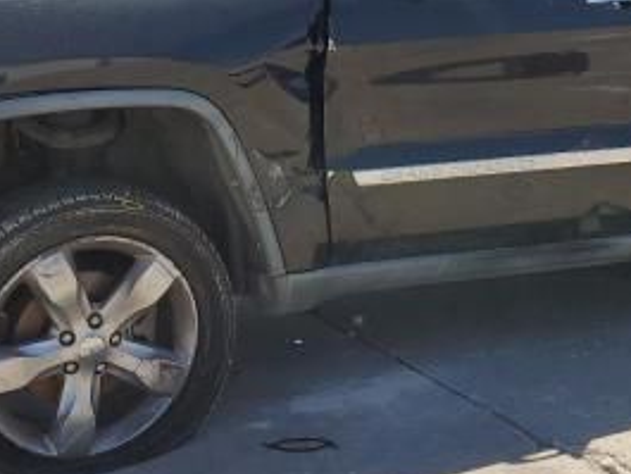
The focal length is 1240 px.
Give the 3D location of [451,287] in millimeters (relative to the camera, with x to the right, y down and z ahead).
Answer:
(573, 208, 5258)

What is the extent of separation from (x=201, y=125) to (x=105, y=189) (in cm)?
34

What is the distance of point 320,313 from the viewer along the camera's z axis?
497 cm

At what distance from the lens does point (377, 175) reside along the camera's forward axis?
3.77 metres

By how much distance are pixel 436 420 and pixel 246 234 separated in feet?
2.75

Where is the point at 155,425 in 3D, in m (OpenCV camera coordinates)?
(-0.46, 0.54, 3.67)

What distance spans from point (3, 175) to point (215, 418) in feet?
3.31

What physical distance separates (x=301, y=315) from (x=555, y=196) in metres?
1.30

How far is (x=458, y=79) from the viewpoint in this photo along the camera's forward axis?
3.81 meters

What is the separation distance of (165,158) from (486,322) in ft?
5.28

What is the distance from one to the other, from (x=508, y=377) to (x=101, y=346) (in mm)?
1442

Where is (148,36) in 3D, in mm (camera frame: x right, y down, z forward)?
(-459, -550, 3395)

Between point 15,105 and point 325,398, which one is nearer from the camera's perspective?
point 15,105

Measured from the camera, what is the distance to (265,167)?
11.9 ft

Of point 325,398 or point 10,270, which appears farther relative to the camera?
point 325,398

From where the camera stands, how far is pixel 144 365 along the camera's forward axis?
11.8ft

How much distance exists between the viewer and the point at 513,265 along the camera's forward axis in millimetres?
4088

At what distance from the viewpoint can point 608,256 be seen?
167 inches

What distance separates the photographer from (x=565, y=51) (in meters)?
3.97

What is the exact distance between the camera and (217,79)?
137 inches
